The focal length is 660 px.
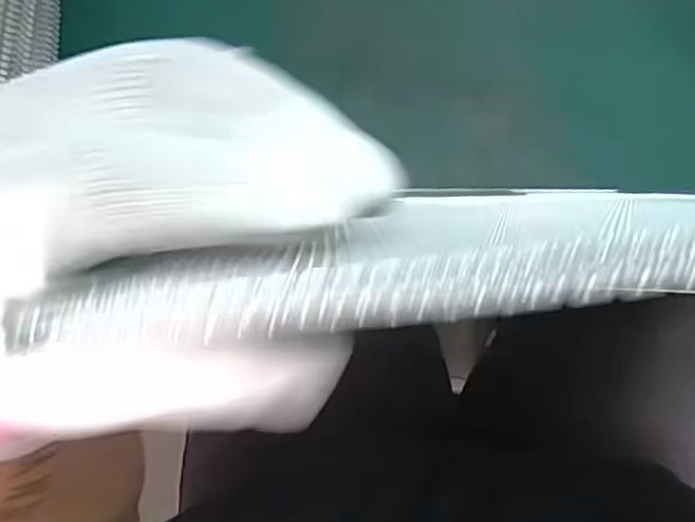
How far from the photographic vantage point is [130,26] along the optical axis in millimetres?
436

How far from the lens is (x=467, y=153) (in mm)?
441

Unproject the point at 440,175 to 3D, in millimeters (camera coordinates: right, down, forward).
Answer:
(65, -59, 441)

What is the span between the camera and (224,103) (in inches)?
5.52

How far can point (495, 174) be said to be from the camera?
0.437 m

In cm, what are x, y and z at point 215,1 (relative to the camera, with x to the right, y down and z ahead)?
(-8.5, -17.4, 45.1)

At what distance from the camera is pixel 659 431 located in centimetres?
56.9

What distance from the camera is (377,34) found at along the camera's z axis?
1.499ft

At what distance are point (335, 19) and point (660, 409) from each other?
1.422 feet

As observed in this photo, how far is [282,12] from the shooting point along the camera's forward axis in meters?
0.456

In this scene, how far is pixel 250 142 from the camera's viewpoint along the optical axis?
0.138m

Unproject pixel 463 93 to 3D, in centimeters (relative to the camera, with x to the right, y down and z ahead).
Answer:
(8.2, -11.6, 44.4)

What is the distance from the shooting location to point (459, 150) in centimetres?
44.2
